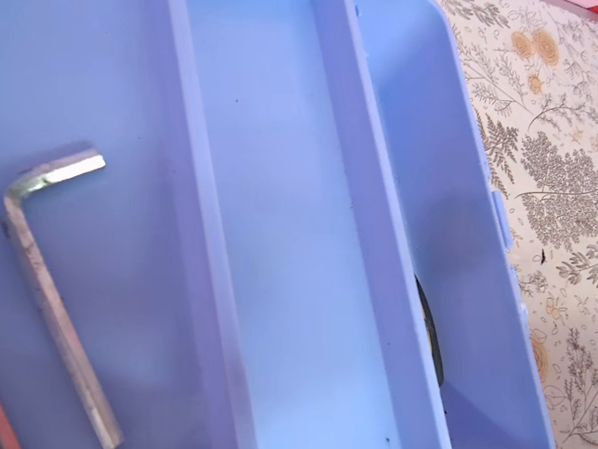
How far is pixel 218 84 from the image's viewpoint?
17.1cm

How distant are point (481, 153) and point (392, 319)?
0.12 metres

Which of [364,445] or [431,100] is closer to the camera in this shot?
[364,445]

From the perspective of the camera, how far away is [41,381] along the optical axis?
0.10 meters

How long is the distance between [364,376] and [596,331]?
1.008ft

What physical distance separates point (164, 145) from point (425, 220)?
0.20 meters

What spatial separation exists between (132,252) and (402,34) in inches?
8.85

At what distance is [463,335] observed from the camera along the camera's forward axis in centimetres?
25.3

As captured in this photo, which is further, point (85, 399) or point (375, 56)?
point (375, 56)

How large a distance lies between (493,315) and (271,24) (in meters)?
0.18

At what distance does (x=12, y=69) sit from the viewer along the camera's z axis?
0.12 metres

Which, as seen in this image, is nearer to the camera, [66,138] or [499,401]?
[66,138]

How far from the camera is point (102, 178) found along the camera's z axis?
0.12m

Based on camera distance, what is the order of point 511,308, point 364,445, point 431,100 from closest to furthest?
point 364,445
point 511,308
point 431,100

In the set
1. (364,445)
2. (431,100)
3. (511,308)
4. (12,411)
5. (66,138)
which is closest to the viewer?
(12,411)

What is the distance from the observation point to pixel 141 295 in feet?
0.37

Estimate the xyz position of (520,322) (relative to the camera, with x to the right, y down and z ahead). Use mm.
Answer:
(120, 50, 219)

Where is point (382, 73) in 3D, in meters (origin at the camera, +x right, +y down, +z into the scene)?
(0.058, -0.097, 0.296)

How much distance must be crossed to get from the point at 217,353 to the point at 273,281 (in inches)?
2.33

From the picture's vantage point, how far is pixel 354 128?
182 millimetres

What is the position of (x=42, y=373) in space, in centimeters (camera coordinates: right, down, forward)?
(-6.1, 3.3, 10.1)

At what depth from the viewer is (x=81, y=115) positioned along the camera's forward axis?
0.12 meters

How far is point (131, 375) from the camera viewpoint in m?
0.11
